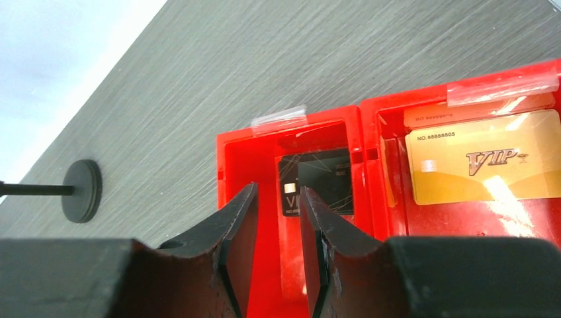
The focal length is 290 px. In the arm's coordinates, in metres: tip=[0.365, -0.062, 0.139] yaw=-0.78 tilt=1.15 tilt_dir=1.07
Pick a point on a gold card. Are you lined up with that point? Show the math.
Gold card: pixel (489, 159)
Going straight down, the gripper lands at: (350, 201)
Offset right in the image ≈ 0.103 m
Offset up in the image ≈ 0.026 m
Image right, in the arm's axes = (cos(yaw), sin(yaw)) = (cos(-0.78), sin(-0.78)) = (0.711, -0.703)
Image up, in the arm's axes = (-sin(yaw), cos(yaw)) = (0.703, 0.711)
Move = offset right × image right + offset up × image up = 0.103 × (0.711, -0.703) + 0.026 × (0.703, 0.711) = (0.092, -0.054) m
Goal = tip + move = (0.365, -0.062) + (0.092, -0.054) = (0.457, -0.116) m
Length of the move = √(0.092² + (-0.054)²) = 0.107 m
Lined up (within 0.02 m)? 0.107 ≥ 0.02, so no
